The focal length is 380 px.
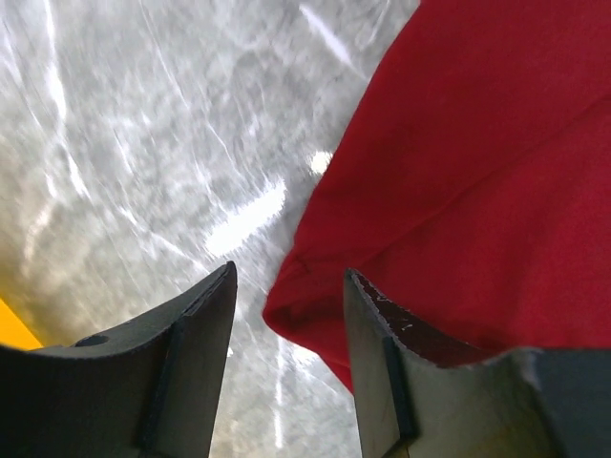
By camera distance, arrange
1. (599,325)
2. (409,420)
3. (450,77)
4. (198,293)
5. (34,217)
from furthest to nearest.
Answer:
(34,217)
(599,325)
(450,77)
(198,293)
(409,420)

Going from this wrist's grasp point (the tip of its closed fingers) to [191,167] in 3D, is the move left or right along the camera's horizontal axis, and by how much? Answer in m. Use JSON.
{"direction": "left", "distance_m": 0.049}

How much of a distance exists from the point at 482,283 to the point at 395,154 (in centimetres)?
7.2

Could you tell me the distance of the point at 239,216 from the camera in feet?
0.609

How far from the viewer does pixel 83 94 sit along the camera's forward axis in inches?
7.16

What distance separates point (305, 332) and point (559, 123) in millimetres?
142

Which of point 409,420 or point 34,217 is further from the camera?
point 34,217

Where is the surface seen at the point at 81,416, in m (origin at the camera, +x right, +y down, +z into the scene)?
(-0.032, 0.027, 0.053)

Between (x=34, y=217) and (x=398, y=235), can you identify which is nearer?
(x=398, y=235)

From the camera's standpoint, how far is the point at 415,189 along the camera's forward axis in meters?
0.164

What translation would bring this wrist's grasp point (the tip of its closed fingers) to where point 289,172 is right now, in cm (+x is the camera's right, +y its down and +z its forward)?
(-0.1, -4.6, 2.8)

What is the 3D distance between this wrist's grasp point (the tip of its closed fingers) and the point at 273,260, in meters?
0.040

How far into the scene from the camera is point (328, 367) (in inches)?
7.56

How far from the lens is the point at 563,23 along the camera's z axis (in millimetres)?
139

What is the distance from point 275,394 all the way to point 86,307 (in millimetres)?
117

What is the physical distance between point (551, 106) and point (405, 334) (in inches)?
4.96

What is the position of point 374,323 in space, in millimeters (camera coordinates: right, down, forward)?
(17, 22, 89)

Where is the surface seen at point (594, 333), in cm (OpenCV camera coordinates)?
(13.4, 4.7, 17.1)

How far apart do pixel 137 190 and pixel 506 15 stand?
17.9 cm

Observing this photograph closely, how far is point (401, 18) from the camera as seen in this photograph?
15.7 cm

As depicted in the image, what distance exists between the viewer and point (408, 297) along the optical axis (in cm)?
17.7

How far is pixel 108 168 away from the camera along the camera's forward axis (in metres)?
0.189

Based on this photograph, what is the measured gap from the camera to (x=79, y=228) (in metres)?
0.198

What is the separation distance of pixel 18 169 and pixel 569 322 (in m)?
0.285

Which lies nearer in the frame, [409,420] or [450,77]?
[409,420]

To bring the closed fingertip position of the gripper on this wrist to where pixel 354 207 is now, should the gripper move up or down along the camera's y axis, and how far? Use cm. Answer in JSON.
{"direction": "up", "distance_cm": 2.8}

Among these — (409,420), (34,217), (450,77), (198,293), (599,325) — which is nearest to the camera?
(409,420)
